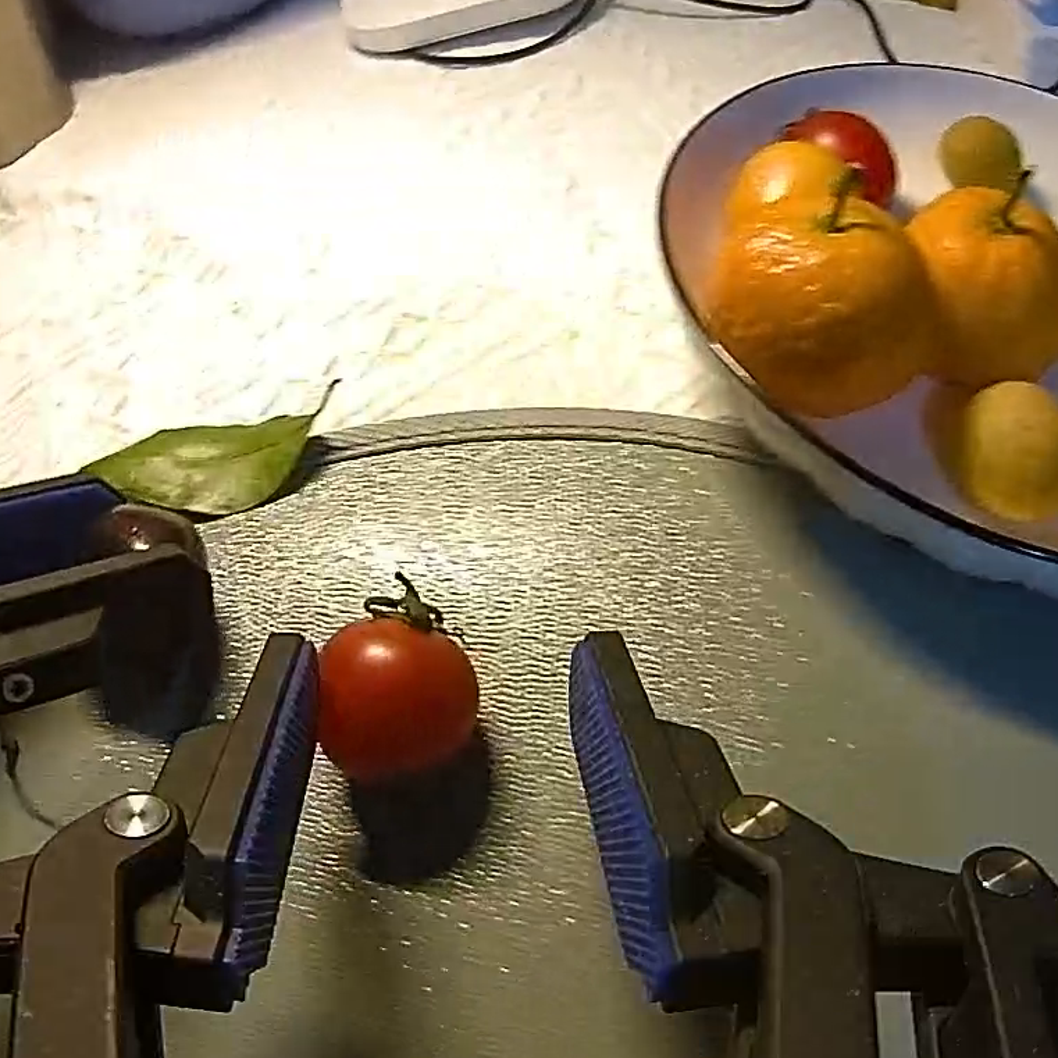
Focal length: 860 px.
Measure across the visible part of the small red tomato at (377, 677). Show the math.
Physical size ≈ 2.6 cm
Endpoints: (340, 628), (442, 762)
Size in pixels = √((442 − 340)² + (762 − 628)²) = 168 px
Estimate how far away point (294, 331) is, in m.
0.216
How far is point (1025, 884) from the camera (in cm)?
6.0
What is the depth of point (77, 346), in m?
0.227
